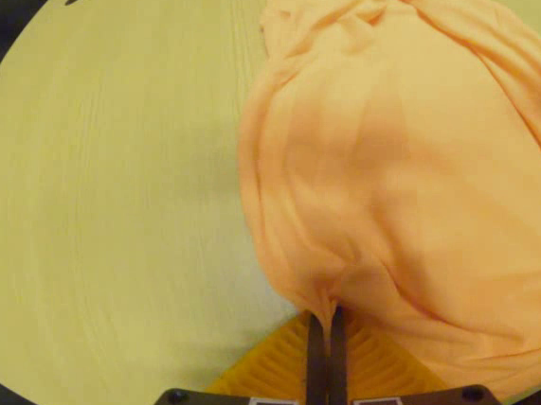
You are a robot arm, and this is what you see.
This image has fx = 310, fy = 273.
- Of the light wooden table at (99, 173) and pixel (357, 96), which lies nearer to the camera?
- The closer one is pixel (357, 96).
